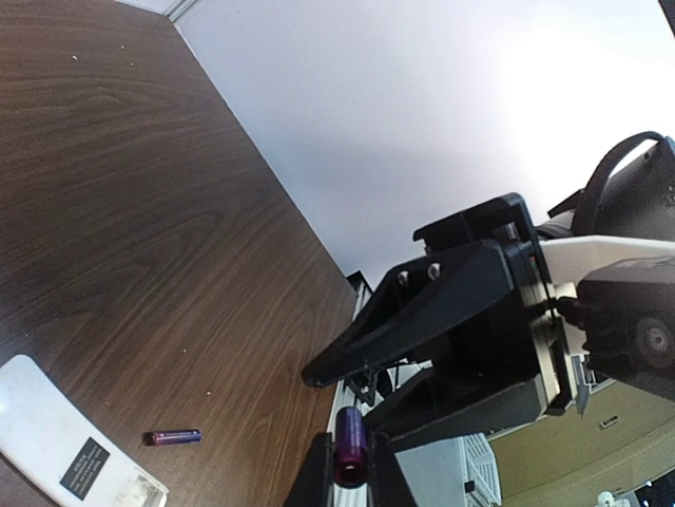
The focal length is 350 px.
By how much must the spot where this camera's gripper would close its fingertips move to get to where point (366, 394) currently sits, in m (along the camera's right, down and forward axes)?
(0.029, 0.143, 0.418)

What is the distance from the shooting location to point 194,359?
11.25 inches

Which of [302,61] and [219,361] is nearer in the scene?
[219,361]

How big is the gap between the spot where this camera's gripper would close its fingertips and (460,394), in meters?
0.062

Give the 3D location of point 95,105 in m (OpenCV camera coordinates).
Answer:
(-0.272, -0.173, 0.293)

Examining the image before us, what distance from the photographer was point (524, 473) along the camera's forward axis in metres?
2.136

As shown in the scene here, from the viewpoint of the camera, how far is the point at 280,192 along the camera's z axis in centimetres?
62.1

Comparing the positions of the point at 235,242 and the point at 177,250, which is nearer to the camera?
the point at 177,250

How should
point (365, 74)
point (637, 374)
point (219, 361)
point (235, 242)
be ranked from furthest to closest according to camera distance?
point (365, 74) → point (235, 242) → point (219, 361) → point (637, 374)

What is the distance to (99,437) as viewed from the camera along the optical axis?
0.528 feet

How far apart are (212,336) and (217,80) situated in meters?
0.565

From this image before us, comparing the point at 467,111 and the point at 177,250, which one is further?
the point at 467,111

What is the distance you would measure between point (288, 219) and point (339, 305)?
174 millimetres

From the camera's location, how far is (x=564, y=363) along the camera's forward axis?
0.130 m

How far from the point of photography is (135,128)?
344 mm

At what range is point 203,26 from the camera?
23.53 inches

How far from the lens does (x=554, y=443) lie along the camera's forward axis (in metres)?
2.150

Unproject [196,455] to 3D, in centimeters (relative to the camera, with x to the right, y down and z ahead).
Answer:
(-11.7, 14.9, 23.3)

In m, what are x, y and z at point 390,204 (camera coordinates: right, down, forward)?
(0.089, -0.120, 0.702)

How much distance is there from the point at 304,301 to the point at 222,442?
0.272 meters

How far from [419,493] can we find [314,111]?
719 mm

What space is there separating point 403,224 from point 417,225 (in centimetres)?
2.8

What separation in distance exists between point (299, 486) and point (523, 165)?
721mm

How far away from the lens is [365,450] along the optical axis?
97mm

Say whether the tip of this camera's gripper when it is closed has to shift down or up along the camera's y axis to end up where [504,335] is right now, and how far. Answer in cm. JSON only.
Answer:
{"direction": "up", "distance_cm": 2.4}

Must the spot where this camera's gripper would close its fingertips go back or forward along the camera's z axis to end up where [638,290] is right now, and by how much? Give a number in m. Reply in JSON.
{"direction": "back", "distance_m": 0.022}

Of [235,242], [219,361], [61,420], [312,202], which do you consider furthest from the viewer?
[312,202]
